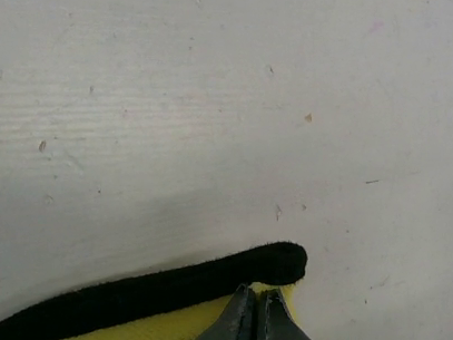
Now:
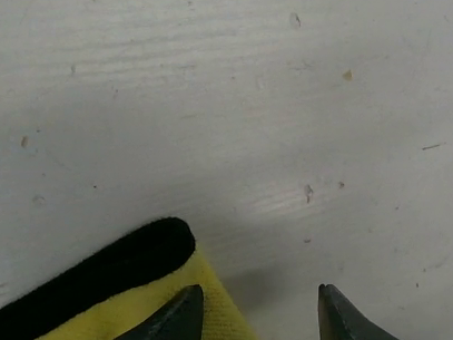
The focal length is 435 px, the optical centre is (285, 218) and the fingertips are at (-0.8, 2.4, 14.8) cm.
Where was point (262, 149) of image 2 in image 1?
[241, 173]
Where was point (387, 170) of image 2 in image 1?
[339, 198]
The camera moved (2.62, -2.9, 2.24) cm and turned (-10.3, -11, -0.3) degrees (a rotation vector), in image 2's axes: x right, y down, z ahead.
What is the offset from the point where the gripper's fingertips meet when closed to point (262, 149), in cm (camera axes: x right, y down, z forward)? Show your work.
Match in image 1: (241, 173)
Lens distortion: small
With the camera's turn undone = (241, 173) rotated by (10.3, 11, 0.3) degrees = (325, 91)
Parallax in x = 325 - 262 = 63 px
Pixels from centre = 325 - 285 = 40 px
Depth = (focal length * move right - pixels from centre * move ahead) / parallax = (435 * 2.62 - 40 * 2.24) / 63 = (1139.7 - 89.6) / 63 = 1050.1 / 63 = 16.7 cm
Right of the camera = (x - centre x) * depth / focal length = (262 - 285) * 16.7 / 435 = -0.9 cm
Down from the camera = (y - centre y) * depth / focal length = (149 - 218) * 16.7 / 435 = -2.6 cm
From the fingertips = (right, down, depth) - fingertips = (-0.9, -2.6, 16.7) - (-0.8, 2.4, 14.8) = (-0.1, -5.0, 1.9) cm
Between the fingers? no
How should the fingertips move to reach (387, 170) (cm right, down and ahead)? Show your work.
Match in image 1: (339, 198)
Lens distortion: small
With the camera's turn undone = (339, 198) rotated by (10.3, 11, 0.3) degrees = (430, 116)
Parallax in y = 116 - 170 = -54 px
Pixels from centre = 116 - 218 = -102 px
Depth = (focal length * move down - pixels from centre * move ahead) / parallax = (435 * (-2.9) - (-102) * 2.24) / (-54) = (-1261.5 - (-228.48)) / (-54) = -1033.02 / (-54) = 19.1 cm
Right of the camera = (x - centre x) * depth / focal length = (387 - 285) * 19.1 / 435 = 4.5 cm
Down from the camera = (y - centre y) * depth / focal length = (170 - 218) * 19.1 / 435 = -2.1 cm
From the fingertips = (right, down, depth) - fingertips = (4.5, -2.1, 19.1) - (-0.8, 2.4, 14.8) = (5.3, -4.5, 4.3) cm
Between the fingers? no
